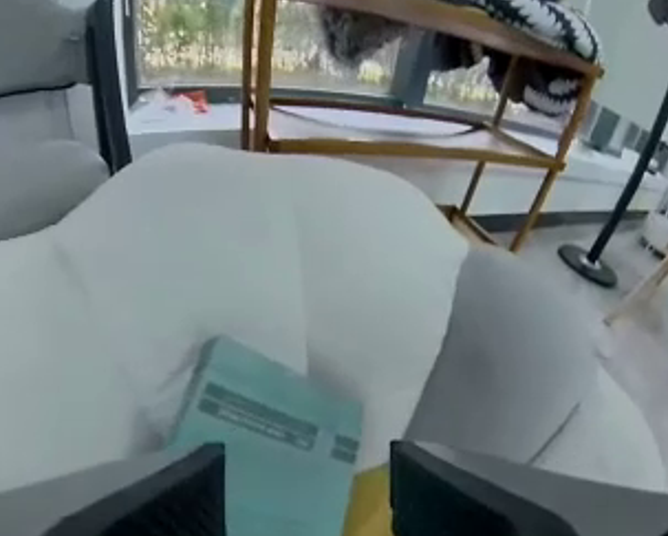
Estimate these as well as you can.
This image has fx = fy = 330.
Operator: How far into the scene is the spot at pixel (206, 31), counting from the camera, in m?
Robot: 0.809 m
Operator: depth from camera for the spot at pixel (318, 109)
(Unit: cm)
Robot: 72.4 cm
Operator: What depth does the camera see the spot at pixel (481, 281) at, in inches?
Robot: 16.5 in
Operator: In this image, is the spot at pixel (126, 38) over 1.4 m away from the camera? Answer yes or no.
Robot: No
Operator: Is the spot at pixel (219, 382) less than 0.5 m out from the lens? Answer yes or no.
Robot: Yes
